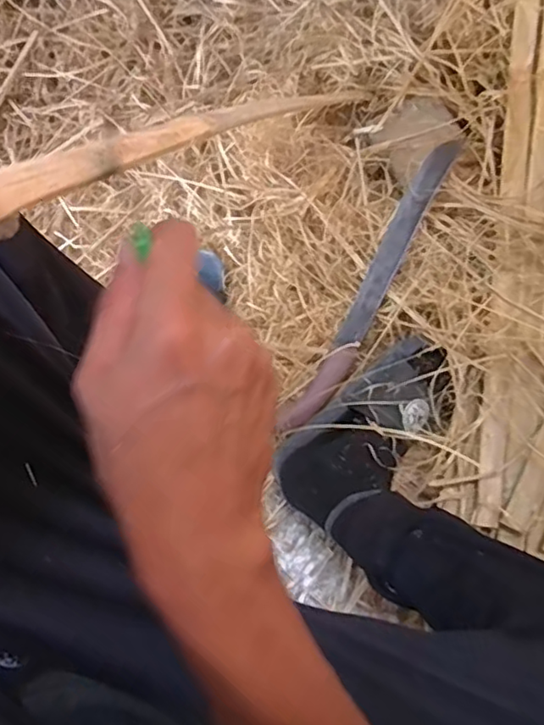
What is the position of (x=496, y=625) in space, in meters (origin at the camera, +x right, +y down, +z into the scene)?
(0.181, 0.212, 0.513)

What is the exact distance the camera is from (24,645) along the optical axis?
1.157 ft

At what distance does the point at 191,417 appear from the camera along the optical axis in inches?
8.57

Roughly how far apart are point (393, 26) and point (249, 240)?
0.341 meters

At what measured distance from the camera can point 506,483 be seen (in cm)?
69.7

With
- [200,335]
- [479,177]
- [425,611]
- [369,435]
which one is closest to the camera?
[200,335]

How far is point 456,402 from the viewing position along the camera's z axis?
673 millimetres

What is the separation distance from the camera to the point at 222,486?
23.1cm

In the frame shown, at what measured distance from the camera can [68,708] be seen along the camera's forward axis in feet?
1.096

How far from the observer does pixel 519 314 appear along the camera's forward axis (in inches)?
27.67

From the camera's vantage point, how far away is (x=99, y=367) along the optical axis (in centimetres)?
22.9

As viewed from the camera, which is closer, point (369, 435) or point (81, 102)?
point (369, 435)

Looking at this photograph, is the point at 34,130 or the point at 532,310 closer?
the point at 532,310

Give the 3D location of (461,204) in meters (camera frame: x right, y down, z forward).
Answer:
(0.232, -0.195, 0.739)

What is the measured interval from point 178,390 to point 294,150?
0.612m

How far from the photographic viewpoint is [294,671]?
245mm

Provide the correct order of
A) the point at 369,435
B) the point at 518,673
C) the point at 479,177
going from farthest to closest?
1. the point at 479,177
2. the point at 369,435
3. the point at 518,673

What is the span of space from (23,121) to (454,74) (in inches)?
23.21

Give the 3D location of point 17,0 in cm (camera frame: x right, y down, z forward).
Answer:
(-37.3, -53.1, 82.9)

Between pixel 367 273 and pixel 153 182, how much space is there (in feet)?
1.013

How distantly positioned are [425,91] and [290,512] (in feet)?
1.880

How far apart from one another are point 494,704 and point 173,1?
88.7cm

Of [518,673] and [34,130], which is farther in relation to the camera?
[34,130]
